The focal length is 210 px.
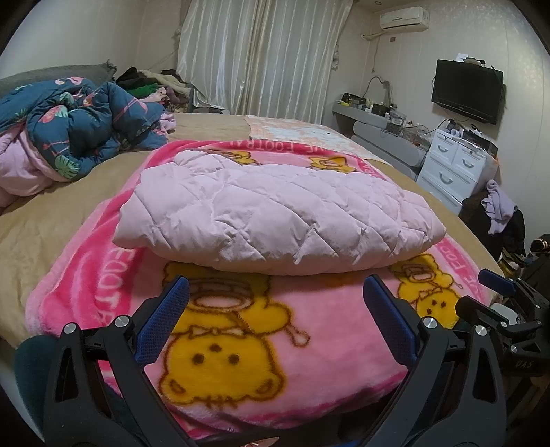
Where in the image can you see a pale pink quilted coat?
[275,220]

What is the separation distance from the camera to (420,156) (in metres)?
1.436

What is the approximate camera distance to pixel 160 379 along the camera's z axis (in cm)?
17.8

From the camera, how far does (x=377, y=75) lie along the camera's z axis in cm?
221.7

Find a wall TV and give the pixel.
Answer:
(468, 90)

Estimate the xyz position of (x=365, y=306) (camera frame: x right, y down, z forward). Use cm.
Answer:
(14.2, 13.2, 29.9)

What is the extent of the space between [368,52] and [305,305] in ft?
11.761

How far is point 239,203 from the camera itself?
29.2 cm

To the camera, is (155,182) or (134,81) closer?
(155,182)

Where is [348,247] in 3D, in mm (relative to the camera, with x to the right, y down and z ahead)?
(110, 36, 303)

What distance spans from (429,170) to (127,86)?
112.56 inches

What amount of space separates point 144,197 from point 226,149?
589 mm

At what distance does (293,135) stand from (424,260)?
3.442ft

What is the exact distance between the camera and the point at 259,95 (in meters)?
2.487

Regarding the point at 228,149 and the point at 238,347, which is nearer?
the point at 238,347

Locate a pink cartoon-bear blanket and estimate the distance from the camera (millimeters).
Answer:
[241, 345], 234 millimeters

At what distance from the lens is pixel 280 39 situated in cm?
203.0

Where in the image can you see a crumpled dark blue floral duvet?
[81,133]

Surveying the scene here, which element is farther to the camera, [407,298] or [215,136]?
[215,136]

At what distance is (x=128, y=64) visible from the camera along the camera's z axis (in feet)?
5.479

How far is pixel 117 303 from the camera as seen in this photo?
22.2cm
